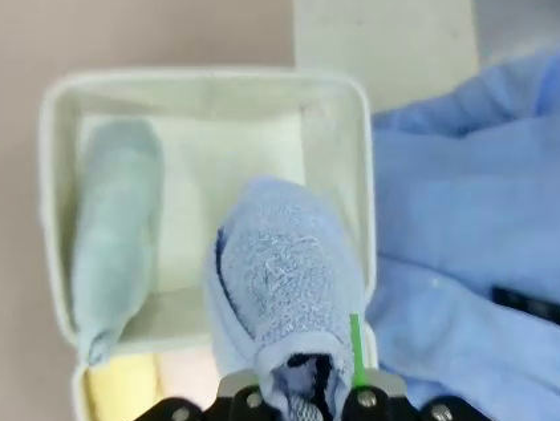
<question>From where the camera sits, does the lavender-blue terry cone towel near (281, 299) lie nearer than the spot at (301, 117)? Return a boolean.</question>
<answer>true</answer>
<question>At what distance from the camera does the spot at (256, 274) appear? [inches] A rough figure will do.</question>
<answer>around 6 in</answer>
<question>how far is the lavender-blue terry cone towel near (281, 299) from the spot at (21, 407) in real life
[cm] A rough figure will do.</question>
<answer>around 49 cm</answer>
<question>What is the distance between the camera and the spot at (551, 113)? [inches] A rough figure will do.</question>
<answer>around 18 in</answer>
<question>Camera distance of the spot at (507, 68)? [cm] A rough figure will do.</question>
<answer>around 54 cm</answer>
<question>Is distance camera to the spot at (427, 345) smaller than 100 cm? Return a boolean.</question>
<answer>true</answer>
